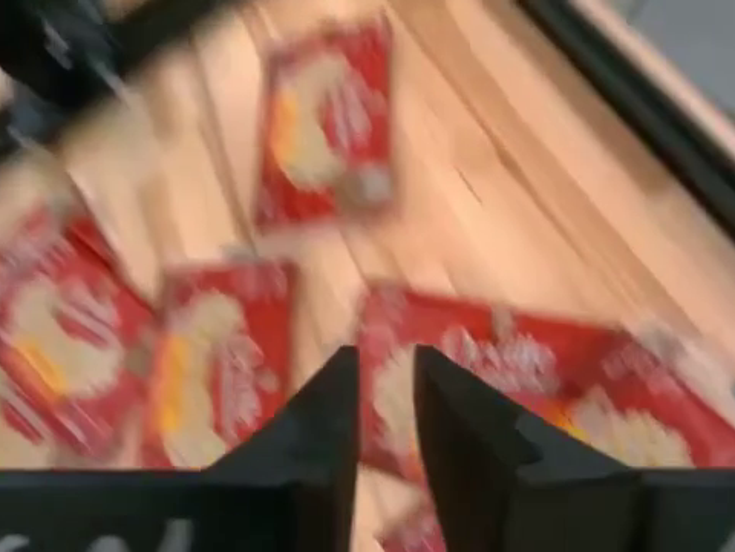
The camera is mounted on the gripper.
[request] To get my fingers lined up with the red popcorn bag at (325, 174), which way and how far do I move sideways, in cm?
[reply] 2.4 cm to the left.
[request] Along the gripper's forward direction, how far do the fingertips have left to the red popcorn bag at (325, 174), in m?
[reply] ~0.262 m.
